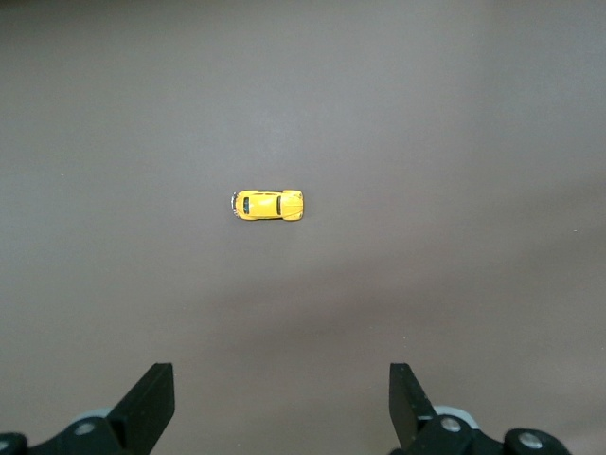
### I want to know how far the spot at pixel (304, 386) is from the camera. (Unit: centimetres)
Its depth is about 62.9 centimetres.

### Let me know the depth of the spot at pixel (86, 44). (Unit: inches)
About 21.5 inches.

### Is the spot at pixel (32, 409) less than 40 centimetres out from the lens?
Nope

